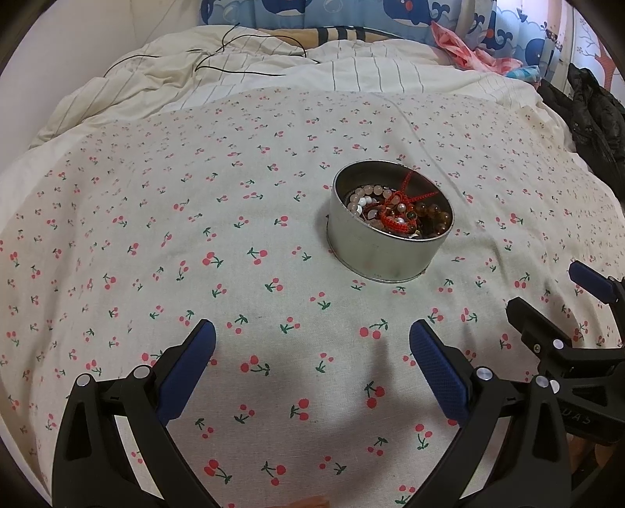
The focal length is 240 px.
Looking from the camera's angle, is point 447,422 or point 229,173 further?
point 229,173

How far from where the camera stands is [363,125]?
12.32 inches

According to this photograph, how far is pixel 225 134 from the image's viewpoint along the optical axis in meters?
0.30

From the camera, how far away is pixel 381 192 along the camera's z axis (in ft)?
0.63

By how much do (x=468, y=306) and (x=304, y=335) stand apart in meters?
0.12

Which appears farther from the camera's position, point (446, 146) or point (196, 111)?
point (196, 111)

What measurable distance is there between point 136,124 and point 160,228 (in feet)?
1.29

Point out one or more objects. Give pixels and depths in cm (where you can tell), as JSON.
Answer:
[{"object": "cherry cloth", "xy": [156, 218], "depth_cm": 20.8}, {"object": "red cord bracelet", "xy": [397, 213]}, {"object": "round metal tin", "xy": [385, 256], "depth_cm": 15.6}]

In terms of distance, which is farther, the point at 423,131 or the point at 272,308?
the point at 423,131

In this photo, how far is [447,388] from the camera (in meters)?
0.07

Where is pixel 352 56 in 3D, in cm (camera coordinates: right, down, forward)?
(12.5, -59.8, 53.4)

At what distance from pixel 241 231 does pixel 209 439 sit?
16.0cm

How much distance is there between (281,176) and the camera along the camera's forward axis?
24.3 centimetres

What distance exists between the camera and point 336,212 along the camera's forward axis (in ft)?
0.54

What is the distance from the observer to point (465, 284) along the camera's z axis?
6.37 inches

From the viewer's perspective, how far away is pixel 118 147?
31.1 centimetres

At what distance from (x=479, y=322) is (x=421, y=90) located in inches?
21.44

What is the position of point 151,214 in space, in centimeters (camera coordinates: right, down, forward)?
(-16.7, -4.3, 21.0)
